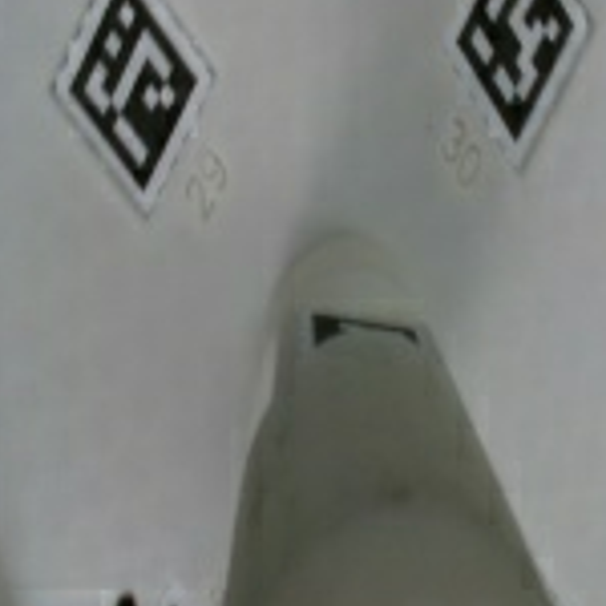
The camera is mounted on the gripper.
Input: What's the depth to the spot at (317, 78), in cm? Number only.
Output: 15.2
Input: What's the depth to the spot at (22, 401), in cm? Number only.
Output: 16.0
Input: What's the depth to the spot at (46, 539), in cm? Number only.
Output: 16.4
